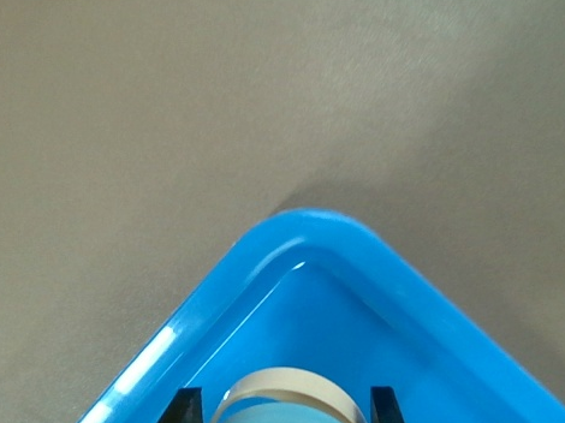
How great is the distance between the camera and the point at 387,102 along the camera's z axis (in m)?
0.203

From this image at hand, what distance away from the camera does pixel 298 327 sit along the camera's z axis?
0.679 feet

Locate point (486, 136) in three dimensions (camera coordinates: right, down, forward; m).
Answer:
(0.090, -0.033, 0.201)

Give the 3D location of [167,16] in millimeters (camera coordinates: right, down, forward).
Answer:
(-49, -84, 208)

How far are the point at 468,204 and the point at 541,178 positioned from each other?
0.035 meters

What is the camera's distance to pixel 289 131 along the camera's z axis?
8.14 inches

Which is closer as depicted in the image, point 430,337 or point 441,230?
point 430,337

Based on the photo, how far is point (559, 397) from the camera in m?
0.204

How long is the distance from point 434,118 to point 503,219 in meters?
0.055

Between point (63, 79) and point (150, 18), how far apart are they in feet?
0.154

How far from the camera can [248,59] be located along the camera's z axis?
206mm

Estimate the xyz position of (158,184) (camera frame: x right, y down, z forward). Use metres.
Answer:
(-0.055, -0.012, 0.212)

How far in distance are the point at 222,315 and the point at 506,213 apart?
0.131 m

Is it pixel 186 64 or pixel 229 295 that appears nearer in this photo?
pixel 229 295

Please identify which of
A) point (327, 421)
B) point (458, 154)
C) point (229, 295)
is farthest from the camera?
point (458, 154)

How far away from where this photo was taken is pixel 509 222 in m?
0.202

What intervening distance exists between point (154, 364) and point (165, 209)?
0.224 feet

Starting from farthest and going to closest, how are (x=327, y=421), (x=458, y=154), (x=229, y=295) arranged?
(x=458, y=154) > (x=229, y=295) > (x=327, y=421)

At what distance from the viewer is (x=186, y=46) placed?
0.208 meters

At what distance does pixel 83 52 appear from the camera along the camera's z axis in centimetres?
21.1

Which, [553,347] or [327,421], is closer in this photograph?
[327,421]

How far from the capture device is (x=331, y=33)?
0.203 metres

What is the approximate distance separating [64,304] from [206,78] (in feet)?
0.397
